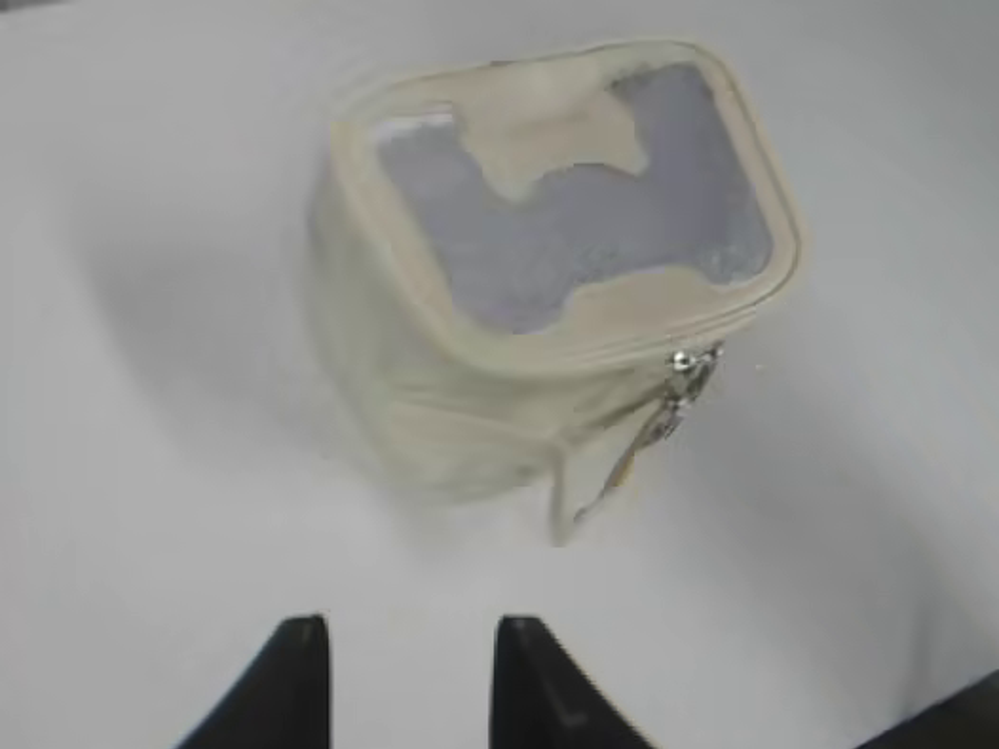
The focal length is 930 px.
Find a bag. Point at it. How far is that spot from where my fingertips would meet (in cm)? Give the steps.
Where the fingertips would meet: at (412, 701), depth ~ 12.0 cm
Bag: at (549, 236), depth ~ 35.8 cm
Forward = object depth - fingertip depth = 35.8 - 12.0 = 23.8 cm
Right of the fingertips ~ 5.8 cm
Down from the fingertips ~ -10.8 cm
Total distance = sqrt(forward**2 + right**2 + down**2) = sqrt(23.8**2 + 5.8**2 + (-10.8)**2) = 26.8 cm
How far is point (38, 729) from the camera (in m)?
0.382
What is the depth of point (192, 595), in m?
0.413
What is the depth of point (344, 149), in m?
0.353
